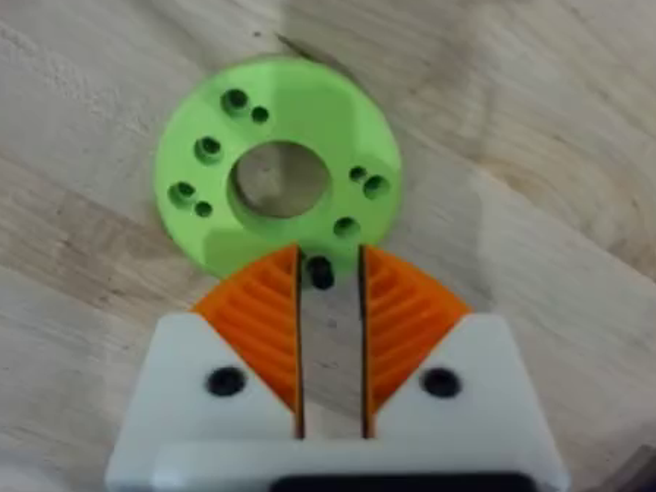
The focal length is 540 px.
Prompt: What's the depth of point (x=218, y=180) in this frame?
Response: I'd estimate 18.8 centimeters.

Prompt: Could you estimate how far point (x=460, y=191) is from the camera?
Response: Roughly 22.2 centimeters from the viewpoint.

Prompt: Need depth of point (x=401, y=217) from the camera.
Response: Roughly 22.5 centimeters.

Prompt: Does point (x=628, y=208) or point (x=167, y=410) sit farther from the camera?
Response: Point (x=628, y=208), it's more distant.

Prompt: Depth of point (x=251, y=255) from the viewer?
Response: Roughly 20.3 centimeters.

